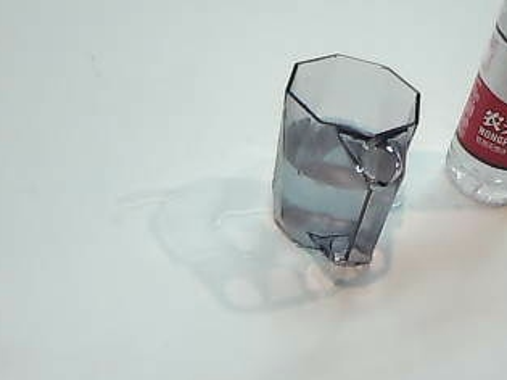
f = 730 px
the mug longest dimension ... 5 inches
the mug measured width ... 3 inches
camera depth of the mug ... 16 inches
